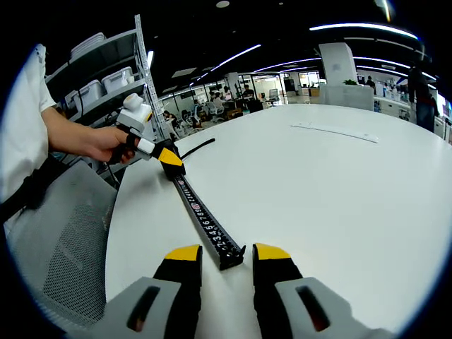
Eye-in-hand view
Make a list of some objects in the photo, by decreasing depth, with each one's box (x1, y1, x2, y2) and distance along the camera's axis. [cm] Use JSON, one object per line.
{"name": "office chair", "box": [182, 109, 193, 126], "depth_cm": 529.4}
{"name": "office chair", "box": [206, 102, 225, 122], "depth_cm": 512.1}
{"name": "office chair", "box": [266, 89, 279, 106], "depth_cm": 503.6}

